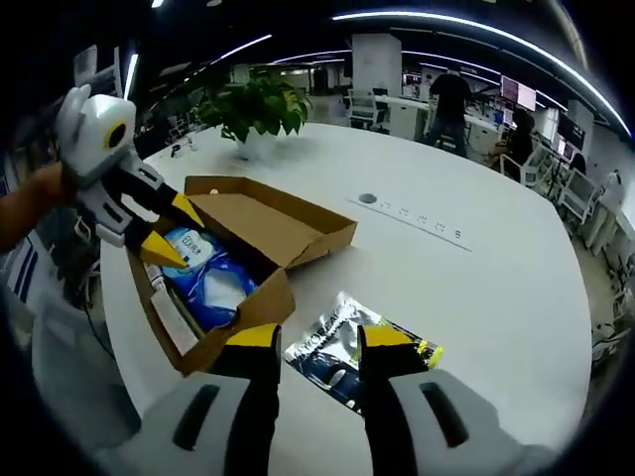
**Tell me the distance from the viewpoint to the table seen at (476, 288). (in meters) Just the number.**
0.259

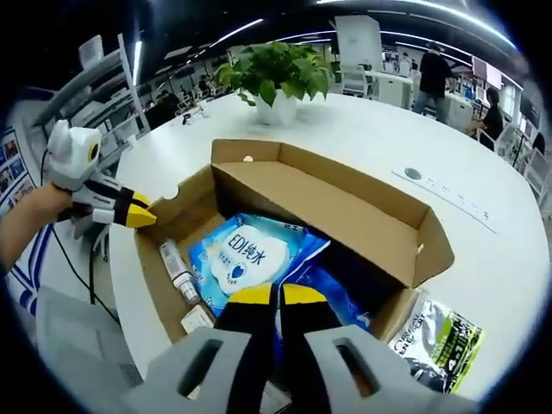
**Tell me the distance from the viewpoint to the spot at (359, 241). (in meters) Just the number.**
0.141

